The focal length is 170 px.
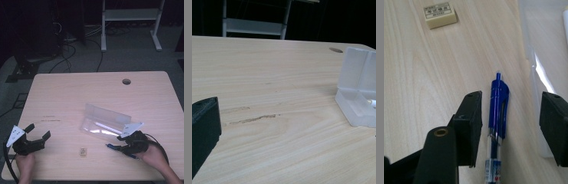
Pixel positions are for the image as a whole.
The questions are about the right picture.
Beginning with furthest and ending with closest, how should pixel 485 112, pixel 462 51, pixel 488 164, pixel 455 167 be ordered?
1. pixel 462 51
2. pixel 485 112
3. pixel 488 164
4. pixel 455 167

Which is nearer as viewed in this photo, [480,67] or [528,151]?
[528,151]

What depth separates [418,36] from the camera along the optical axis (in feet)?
0.616

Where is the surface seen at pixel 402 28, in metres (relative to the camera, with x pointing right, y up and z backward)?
(-0.081, 0.071, -0.194)

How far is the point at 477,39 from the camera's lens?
18.0 cm

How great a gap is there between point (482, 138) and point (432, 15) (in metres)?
0.138

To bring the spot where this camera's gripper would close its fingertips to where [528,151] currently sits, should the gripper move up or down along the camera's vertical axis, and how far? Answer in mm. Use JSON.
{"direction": "down", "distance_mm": 39}

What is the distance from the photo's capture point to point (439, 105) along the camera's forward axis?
153 millimetres

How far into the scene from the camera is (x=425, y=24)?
194 mm

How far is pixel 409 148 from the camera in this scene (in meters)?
0.140

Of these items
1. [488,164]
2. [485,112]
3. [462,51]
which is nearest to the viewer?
[488,164]

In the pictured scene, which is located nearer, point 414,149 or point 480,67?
point 414,149

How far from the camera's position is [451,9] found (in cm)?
18.3

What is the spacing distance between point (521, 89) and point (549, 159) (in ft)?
0.209

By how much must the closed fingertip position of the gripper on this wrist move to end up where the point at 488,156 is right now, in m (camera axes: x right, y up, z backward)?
(-0.013, -0.040, -0.013)

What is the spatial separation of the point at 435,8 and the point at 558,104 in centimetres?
16.6

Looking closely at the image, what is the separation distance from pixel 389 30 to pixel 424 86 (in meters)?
0.083

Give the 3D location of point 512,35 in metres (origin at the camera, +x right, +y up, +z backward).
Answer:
(0.040, 0.062, -0.178)

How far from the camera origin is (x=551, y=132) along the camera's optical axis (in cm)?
7.9

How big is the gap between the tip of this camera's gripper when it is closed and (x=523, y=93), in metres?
0.046

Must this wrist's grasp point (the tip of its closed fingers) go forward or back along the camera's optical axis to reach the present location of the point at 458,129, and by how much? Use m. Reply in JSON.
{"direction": "back", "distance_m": 0.038}

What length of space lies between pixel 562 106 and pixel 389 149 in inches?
5.32

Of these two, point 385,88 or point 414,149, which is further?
point 385,88

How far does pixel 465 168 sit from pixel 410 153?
4.6cm

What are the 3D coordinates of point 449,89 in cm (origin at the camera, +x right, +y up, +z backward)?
(-2.4, 0.2, -15.9)

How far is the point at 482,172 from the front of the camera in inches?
5.02

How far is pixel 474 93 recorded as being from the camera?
97 mm
